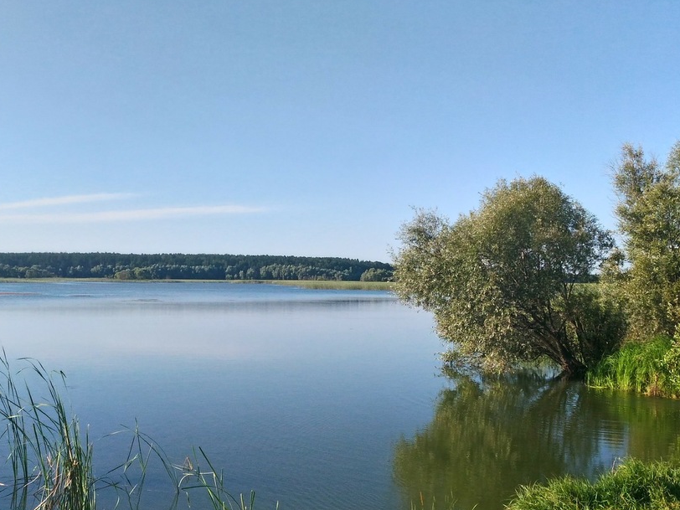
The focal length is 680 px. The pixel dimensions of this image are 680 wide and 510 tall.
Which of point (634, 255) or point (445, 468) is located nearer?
point (445, 468)

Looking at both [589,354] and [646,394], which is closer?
[646,394]

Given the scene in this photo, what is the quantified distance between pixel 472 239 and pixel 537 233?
1920 mm

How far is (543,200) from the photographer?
19.7 metres

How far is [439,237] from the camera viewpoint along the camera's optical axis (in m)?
19.7

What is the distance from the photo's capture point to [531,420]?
14537 millimetres

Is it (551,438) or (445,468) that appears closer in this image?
(445,468)

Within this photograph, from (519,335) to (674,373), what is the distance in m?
5.17

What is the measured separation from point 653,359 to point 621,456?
263 inches

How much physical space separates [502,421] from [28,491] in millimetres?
9458

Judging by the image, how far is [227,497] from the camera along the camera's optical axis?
9092mm

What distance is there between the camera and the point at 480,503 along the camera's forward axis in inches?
356

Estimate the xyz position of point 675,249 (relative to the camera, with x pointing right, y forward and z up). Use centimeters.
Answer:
(885, 1839, 13)

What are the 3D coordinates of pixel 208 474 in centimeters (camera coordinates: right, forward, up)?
(-193, 1003, -323)

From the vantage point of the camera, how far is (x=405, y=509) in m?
8.91

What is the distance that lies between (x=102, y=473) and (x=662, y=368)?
1327 cm

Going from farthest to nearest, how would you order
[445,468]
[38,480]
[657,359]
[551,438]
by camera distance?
1. [657,359]
2. [551,438]
3. [445,468]
4. [38,480]

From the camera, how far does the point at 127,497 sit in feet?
29.4

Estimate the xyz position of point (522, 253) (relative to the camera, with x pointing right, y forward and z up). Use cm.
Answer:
(504, 1914, 5)

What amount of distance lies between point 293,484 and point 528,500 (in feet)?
11.4

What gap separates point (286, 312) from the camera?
45630mm

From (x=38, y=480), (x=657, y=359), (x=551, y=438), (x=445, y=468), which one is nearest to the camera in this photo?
(x=38, y=480)

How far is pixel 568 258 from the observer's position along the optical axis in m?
19.5
